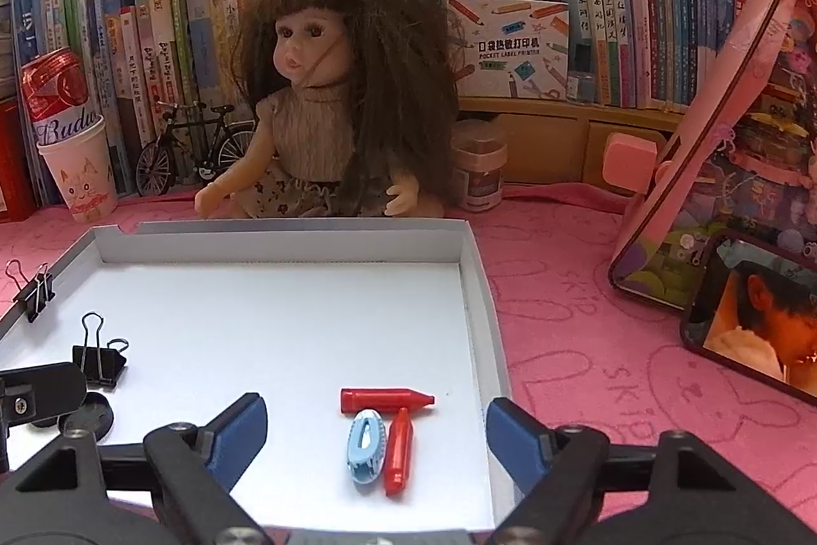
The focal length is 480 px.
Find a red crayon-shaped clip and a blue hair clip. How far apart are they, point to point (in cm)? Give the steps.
Red crayon-shaped clip: at (385, 401), depth ≈ 22.8 cm
Blue hair clip: at (367, 439), depth ≈ 21.1 cm
Difference in the image plane ≈ 1.6 cm
Depth difference = 22.8 − 21.1 = 1.7 cm
Total distance = √(difference in the image plane² + depth difference²) = √(1.6² + 1.7²) = 2.3 cm
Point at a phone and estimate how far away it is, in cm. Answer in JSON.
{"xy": [767, 314], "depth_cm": 22.4}
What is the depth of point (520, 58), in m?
0.399
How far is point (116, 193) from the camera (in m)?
0.461
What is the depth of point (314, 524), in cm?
18.3
